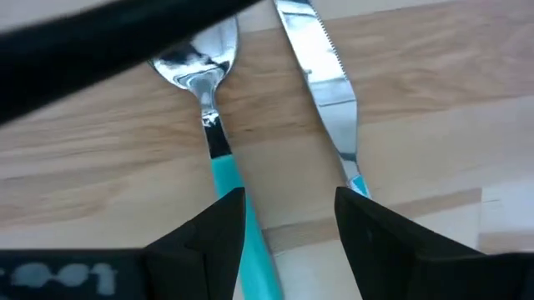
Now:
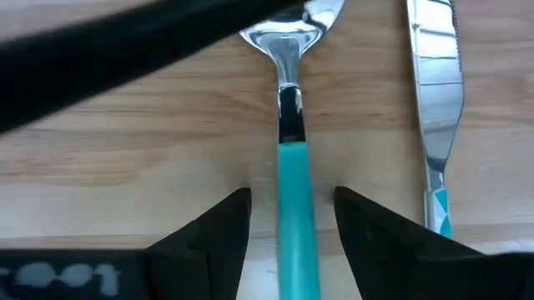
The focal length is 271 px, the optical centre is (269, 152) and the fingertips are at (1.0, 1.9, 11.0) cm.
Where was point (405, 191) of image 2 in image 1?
[330, 183]
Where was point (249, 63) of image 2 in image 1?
[179, 99]
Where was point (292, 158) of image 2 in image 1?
[223, 169]
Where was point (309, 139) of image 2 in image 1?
[235, 152]
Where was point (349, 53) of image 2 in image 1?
[256, 80]
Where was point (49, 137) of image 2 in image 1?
[24, 182]
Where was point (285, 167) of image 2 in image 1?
[219, 176]
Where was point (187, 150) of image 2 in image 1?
[142, 176]
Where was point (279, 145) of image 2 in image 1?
[212, 160]
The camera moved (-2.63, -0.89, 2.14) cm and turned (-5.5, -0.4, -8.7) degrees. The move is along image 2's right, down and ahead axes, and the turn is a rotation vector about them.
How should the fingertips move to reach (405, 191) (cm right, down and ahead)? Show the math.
In image 1: (330, 183)
Lens distortion: small
Corrected for the turn = (330, 183) rotated by (5.5, 0.4, 8.7) degrees = (328, 166)
Shift in x = 328 - 405 = -77 px
Pixels from centre = 328 - 269 = 59 px
Depth = (focal length × move right - pixels from centre × move ahead) / shift = (271 × (-2.63) - 59 × 2.14) / (-77) = (-712.73 - 126.26) / (-77) = -838.99 / (-77) = 10.9 cm
Right of the camera = (x - centre x) × depth / focal length = (405 - 269) × 10.9 / 271 = 5.5 cm
Down from the camera = (y - centre y) × depth / focal length = (191 - 152) × 10.9 / 271 = 1.6 cm
From the fingertips = (right, down, depth) - fingertips = (5.5, 1.6, 10.9) - (1.0, 1.9, 11.0) = (4.5, -0.3, -0.1) cm
If I closed now, would that point be between the fingertips? maybe
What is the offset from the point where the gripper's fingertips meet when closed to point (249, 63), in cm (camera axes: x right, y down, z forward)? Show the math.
In image 1: (179, 99)
Lens distortion: small
Corrected for the turn = (179, 99) rotated by (5.5, 0.4, 8.7) degrees = (190, 58)
Shift in x = 190 - 249 = -59 px
Pixels from centre = 190 - 269 = -79 px
Depth = (focal length × move right - pixels from centre × move ahead) / shift = (271 × (-2.63) - (-79) × 2.14) / (-59) = (-712.73 - (-169.06)) / (-59) = -543.67 / (-59) = 9.2 cm
Right of the camera = (x - centre x) × depth / focal length = (249 - 269) × 9.2 / 271 = -0.7 cm
Down from the camera = (y - centre y) × depth / focal length = (63 - 152) × 9.2 / 271 = -3.0 cm
From the fingertips = (right, down, depth) - fingertips = (-0.7, -3.0, 9.2) - (1.0, 1.9, 11.0) = (-1.7, -4.9, -1.8) cm
If I closed now, would that point be between the fingertips? no
